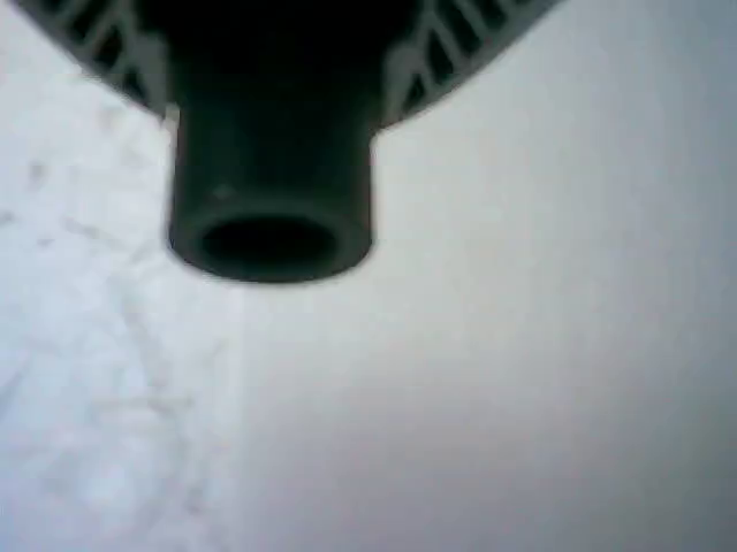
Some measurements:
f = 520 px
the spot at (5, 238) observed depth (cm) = 19.3
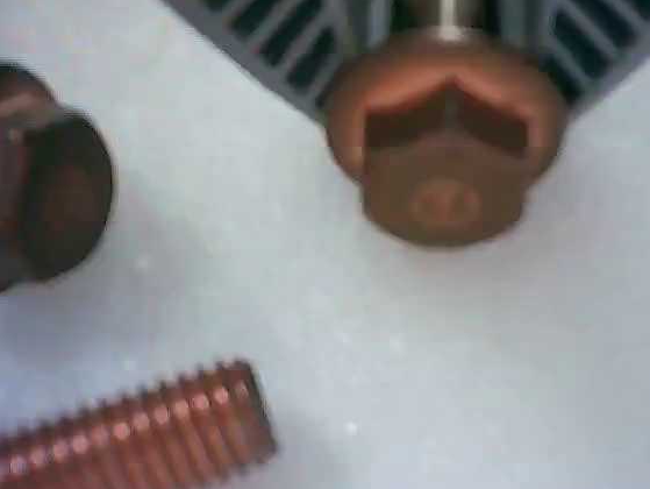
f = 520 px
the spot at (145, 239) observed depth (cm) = 12.5
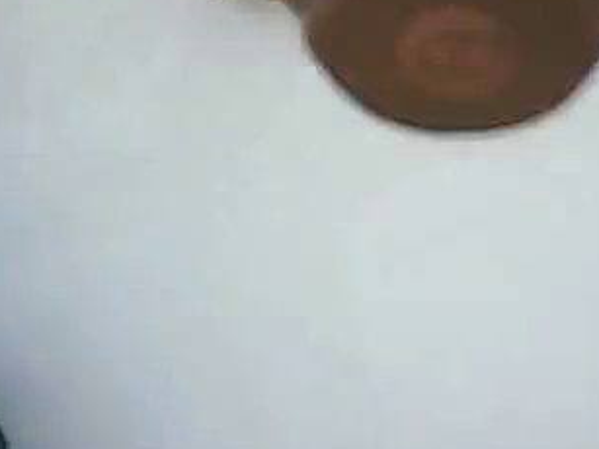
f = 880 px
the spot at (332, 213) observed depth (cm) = 29.7
